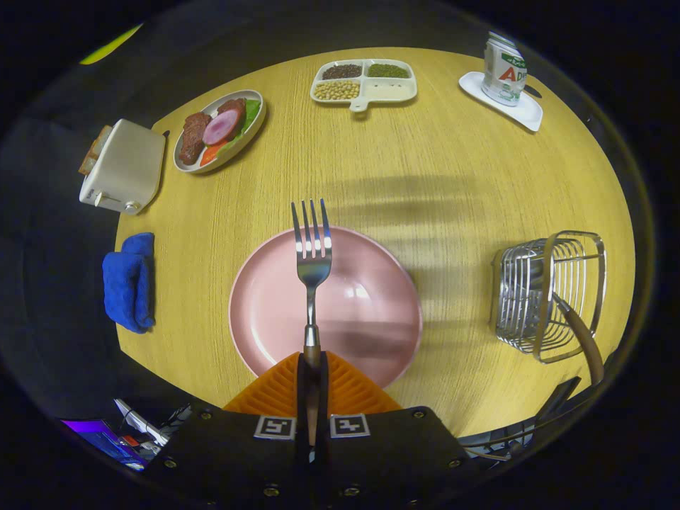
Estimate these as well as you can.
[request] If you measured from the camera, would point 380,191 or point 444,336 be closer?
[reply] point 444,336
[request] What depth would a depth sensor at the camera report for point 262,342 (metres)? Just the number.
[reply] 0.225
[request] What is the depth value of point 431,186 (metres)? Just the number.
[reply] 0.220
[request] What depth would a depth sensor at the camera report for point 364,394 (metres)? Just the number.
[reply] 0.085
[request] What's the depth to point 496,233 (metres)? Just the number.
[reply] 0.196
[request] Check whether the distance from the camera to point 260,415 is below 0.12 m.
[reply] yes
